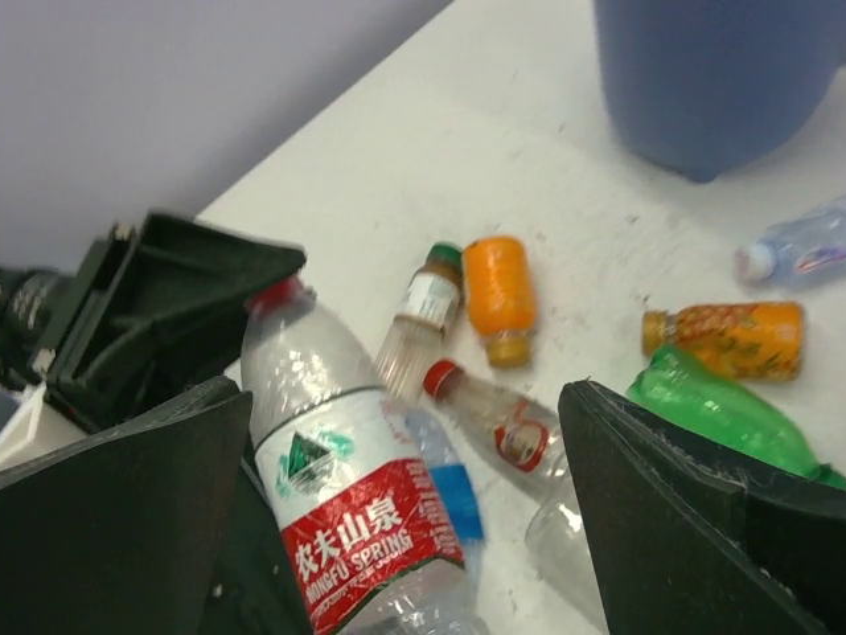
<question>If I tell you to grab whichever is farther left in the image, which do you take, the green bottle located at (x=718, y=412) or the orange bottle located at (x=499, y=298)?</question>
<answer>The orange bottle</answer>
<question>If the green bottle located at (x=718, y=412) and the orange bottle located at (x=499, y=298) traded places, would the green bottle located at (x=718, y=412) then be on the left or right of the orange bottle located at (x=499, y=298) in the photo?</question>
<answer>Left</answer>
